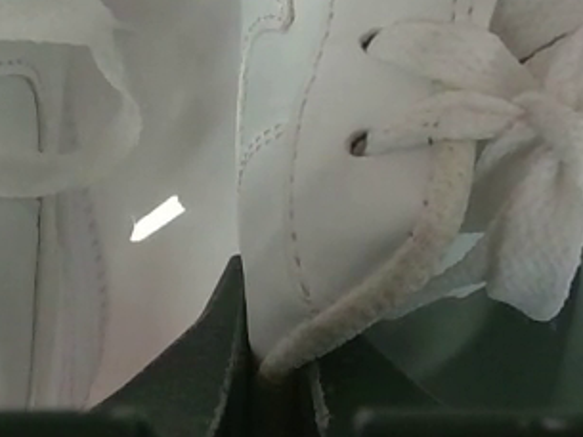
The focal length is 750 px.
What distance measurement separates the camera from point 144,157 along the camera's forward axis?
20.5 cm

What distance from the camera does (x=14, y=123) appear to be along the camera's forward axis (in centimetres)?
12.0

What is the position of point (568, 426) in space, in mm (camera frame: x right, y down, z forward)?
(13, 10, 35)

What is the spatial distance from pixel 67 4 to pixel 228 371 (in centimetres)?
6.5

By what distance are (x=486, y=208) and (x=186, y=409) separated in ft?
0.149

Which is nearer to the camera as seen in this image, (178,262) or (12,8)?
(12,8)

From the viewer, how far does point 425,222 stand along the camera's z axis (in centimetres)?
9.4

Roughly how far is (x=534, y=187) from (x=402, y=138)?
0.017 m

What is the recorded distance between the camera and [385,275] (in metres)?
0.094

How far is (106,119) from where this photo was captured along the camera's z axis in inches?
5.72

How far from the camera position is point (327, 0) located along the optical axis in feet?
0.340

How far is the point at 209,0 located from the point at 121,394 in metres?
0.130

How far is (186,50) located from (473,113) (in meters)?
0.118

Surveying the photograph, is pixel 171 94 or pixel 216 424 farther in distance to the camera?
pixel 171 94

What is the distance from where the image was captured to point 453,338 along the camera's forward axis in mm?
121

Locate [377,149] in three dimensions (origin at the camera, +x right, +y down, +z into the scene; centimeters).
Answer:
(1.1, -0.9, 9.7)

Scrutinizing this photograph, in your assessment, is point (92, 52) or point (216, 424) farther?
point (92, 52)

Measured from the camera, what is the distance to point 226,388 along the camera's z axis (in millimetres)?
85

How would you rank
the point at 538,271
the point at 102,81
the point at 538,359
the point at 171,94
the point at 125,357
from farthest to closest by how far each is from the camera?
1. the point at 125,357
2. the point at 171,94
3. the point at 102,81
4. the point at 538,359
5. the point at 538,271

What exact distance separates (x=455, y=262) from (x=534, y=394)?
3.3cm

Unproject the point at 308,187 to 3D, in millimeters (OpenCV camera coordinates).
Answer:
(2, -4, 100)

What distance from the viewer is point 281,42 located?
0.352 feet

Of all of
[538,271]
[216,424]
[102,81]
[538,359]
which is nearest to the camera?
[216,424]
